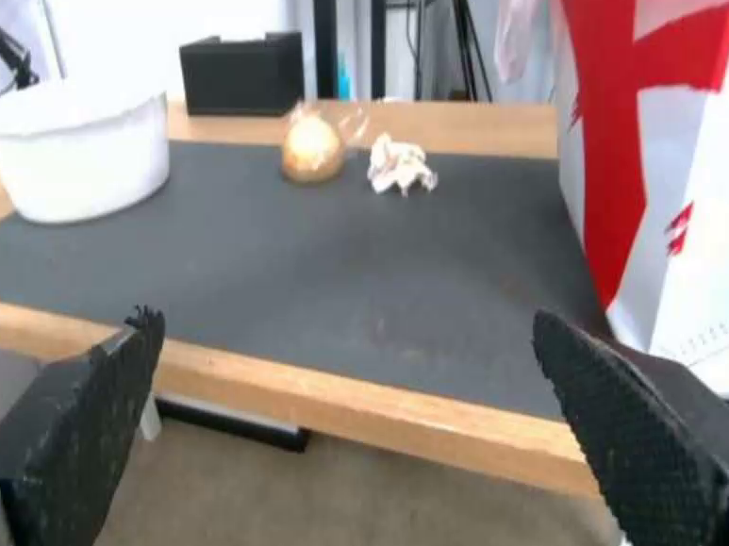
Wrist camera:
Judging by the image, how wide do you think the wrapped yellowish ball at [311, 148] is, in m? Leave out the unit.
0.075
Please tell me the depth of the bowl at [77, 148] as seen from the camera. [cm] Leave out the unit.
48.7
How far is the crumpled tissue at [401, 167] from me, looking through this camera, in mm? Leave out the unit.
525
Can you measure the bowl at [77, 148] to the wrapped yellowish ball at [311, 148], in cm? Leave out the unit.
25.7
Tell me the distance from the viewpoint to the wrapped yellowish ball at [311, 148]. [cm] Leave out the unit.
54.8
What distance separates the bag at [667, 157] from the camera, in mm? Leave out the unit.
247
